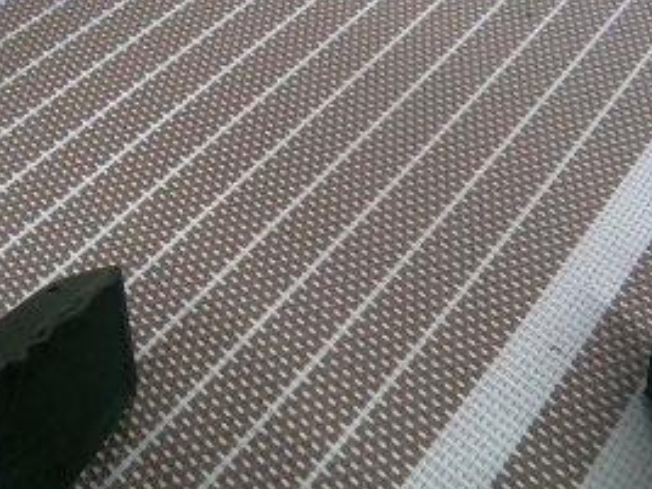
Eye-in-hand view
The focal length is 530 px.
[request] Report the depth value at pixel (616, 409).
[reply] ~0.090 meters
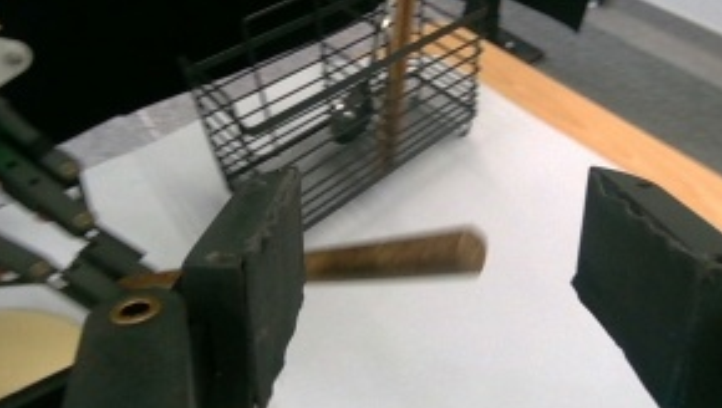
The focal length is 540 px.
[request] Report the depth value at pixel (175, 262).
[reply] ~0.404 meters
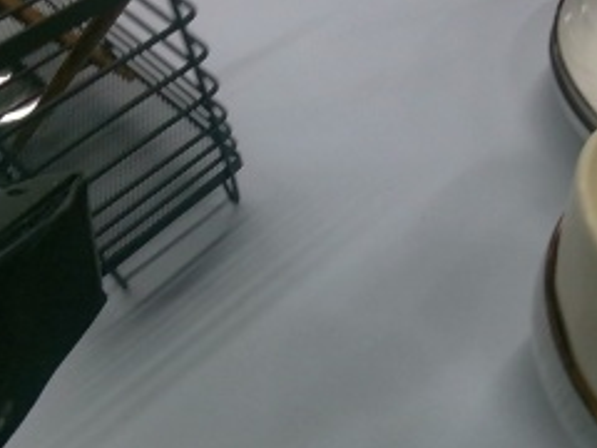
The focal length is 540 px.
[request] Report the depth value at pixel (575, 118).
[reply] ~0.225 meters
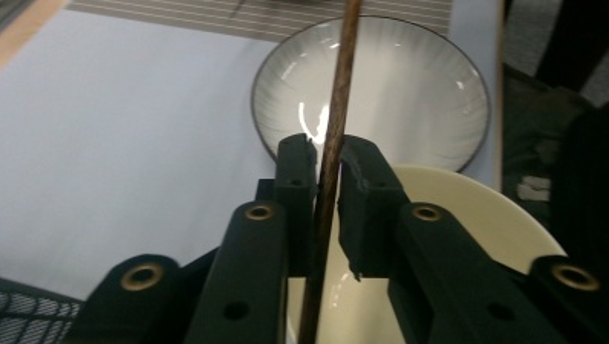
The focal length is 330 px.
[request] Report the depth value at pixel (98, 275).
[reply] ~0.245 meters
